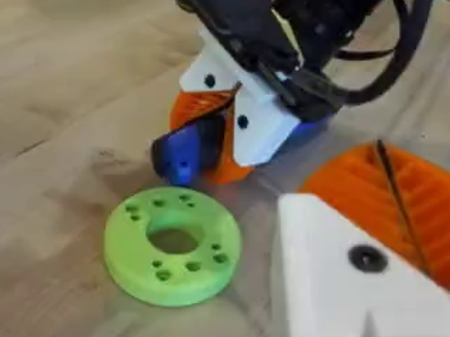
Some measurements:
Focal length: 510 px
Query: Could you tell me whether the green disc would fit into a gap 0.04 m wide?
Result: No
